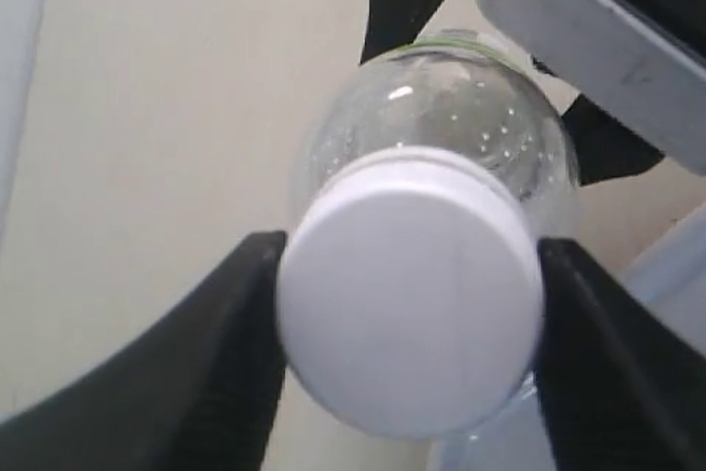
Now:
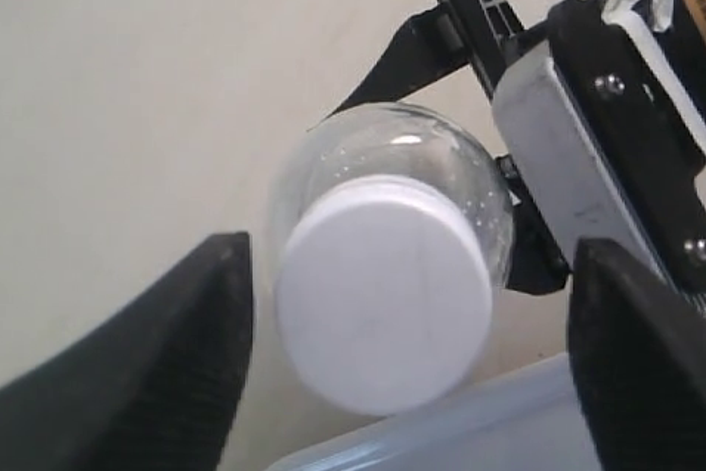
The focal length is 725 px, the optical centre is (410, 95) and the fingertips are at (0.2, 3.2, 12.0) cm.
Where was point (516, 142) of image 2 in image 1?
[519, 33]
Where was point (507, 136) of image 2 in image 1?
[508, 31]
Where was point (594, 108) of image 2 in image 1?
out of view
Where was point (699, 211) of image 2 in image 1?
out of view
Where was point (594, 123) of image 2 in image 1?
out of view
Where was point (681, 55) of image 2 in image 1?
out of view
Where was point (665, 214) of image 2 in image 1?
out of view
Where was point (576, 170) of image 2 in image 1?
[599, 31]
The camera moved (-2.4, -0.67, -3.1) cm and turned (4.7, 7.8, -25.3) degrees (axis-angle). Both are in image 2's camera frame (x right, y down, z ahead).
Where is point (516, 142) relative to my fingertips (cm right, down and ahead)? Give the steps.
Same point in image 1: (519, 33)
Lens distortion: small
With the camera's turn undone = (519, 33) rotated by (-4.7, -7.8, 25.3) degrees = (425, 122)
Disparity in x = 425 - 516 = -91 px
Pixels from centre = 425 - 410 = 15 px
Depth = (focal length · move right - pixels from centre · move ahead) / disparity = (725 · (-2.4) - 15 · (-3.1)) / (-91) = (-1740 - (-46.5)) / (-91) = -1693.5 / (-91) = 18.6 cm
Right of the camera = (x - centre x) · depth / focal length = (516 - 410) · 18.6 / 725 = 2.7 cm
Down from the camera = (y - centre y) · depth / focal length = (142 - 95) · 18.6 / 725 = 1.2 cm
From the fingertips = (right, down, depth) - fingertips = (2.7, 1.2, 18.6) - (0.2, 3.2, 12.0) = (2.5, -2.0, 6.6) cm
Between the fingers? no
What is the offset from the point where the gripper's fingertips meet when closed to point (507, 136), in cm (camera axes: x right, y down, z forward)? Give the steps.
Same point in image 1: (508, 31)
Lens distortion: small
With the camera's turn undone = (508, 31) rotated by (-4.7, -7.8, 25.3) degrees = (417, 115)
Disparity in x = 417 - 507 = -90 px
Pixels from centre = 417 - 410 = 7 px
Depth = (focal length · move right - pixels from centre · move ahead) / disparity = (725 · (-2.4) - 7 · (-3.1)) / (-90) = (-1740 - (-21.7)) / (-90) = -1718.3 / (-90) = 19.1 cm
Right of the camera = (x - centre x) · depth / focal length = (507 - 410) · 19.1 / 725 = 2.6 cm
Down from the camera = (y - centre y) · depth / focal length = (136 - 95) · 19.1 / 725 = 1.1 cm
From the fingertips = (right, down, depth) - fingertips = (2.6, 1.1, 19.1) - (0.2, 3.2, 12.0) = (2.4, -2.1, 7.1) cm
Between the fingers? no
